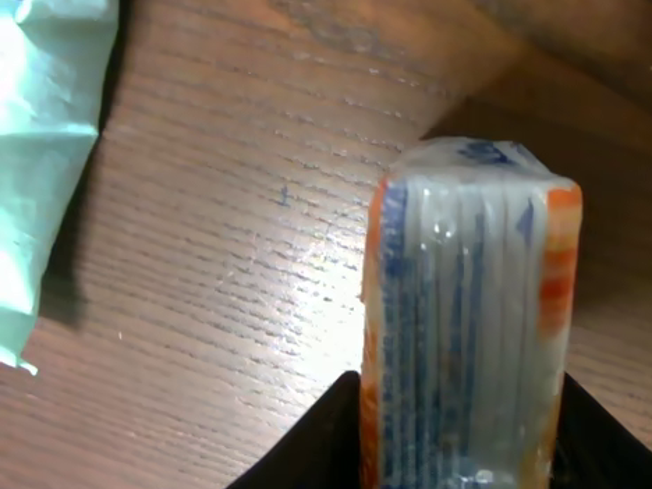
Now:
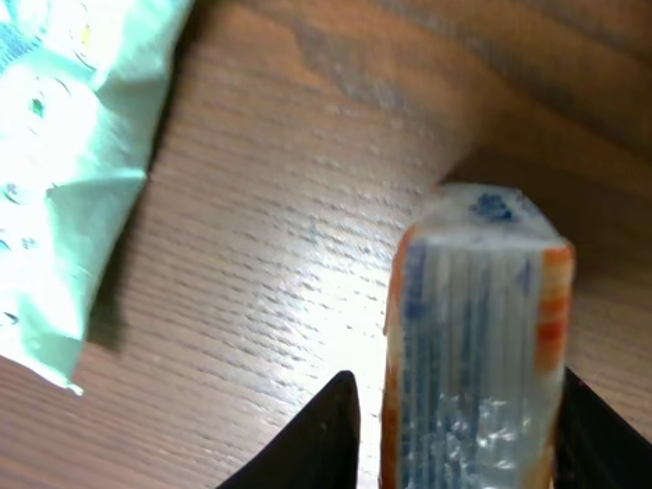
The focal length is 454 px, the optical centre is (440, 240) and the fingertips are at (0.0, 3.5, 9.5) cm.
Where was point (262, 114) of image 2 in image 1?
[225, 62]
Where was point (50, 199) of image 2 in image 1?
out of view
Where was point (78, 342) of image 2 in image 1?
[29, 316]
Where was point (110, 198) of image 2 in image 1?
[55, 156]
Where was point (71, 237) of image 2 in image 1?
[9, 198]
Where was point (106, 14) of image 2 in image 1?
out of view
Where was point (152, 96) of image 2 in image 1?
[97, 41]
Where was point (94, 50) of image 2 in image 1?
out of view
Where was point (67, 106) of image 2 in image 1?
out of view
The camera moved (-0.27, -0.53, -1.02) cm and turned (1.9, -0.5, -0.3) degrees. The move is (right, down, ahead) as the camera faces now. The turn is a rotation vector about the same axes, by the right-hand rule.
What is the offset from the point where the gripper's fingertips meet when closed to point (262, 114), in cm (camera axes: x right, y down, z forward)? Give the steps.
Same point in image 1: (225, 62)
Lens distortion: small
Without the rotation = (225, 62) rotated by (-1.9, 0.5, 0.3) degrees = (233, 79)
Disparity in y = 79 − 114 = -35 px
Pixels from centre = 79 − 240 = -161 px
Depth = (focal length × move down − pixels from centre × move ahead) / disparity = (454 × (-0.53) − (-161) × (-1.02)) / (-35) = (-240.62 − 164.22) / (-35) = -404.84 / (-35) = 11.6 cm
Right of the camera = (x − centre x) × depth / focal length = (262 − 440) × 11.6 / 454 = -4.5 cm
Down from the camera = (y − centre y) × depth / focal length = (114 − 240) × 11.6 / 454 = -3.2 cm
Offset = (right, down, depth) − fingertips = (-4.5, -3.2, 11.6) − (0.0, 3.5, 9.5) = (-4.5, -6.7, 2.1) cm
Would the fingertips close on that exact spot? no
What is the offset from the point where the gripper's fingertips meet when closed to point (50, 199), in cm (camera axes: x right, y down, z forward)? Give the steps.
Same point in image 1: out of view, so can't triangulate
Depth ≈ 9.8 cm
Right of the camera = (x − centre x) × depth / focal length = (50 − 440) × 9.8 / 454 = -8.4 cm
Down from the camera = (y − centre y) × depth / focal length = (199 − 240) × 9.8 / 454 = -0.9 cm
Offset = (right, down, depth) − fingertips = (-8.4, -0.9, 9.8) − (0.0, 3.5, 9.5) = (-8.4, -4.4, 0.3) cm
Would the fingertips close on that exact spot? no
